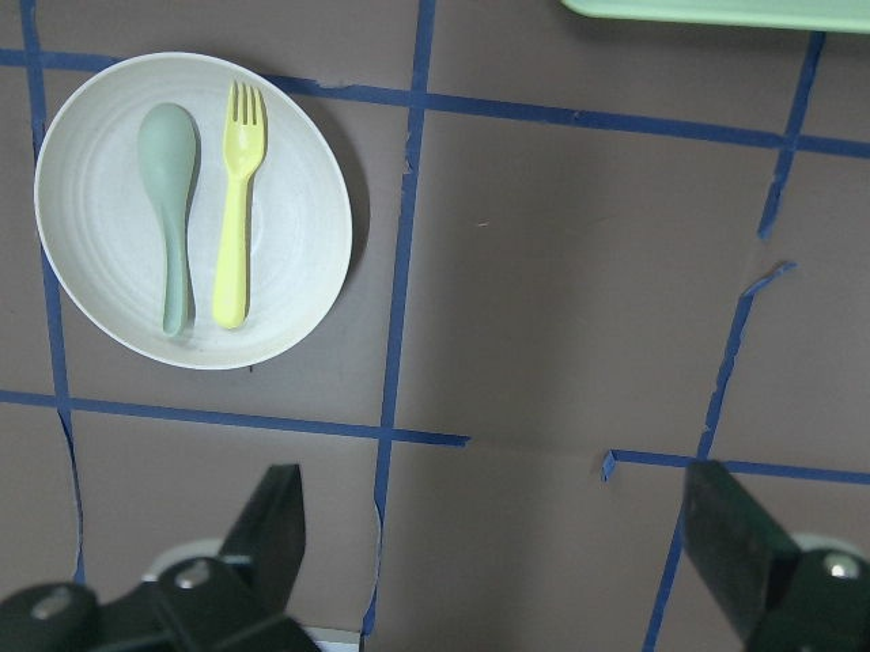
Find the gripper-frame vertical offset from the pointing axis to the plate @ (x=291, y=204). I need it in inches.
up 2.4 in
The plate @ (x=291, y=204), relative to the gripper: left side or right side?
left
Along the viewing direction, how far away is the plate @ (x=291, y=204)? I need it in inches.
16.5 in
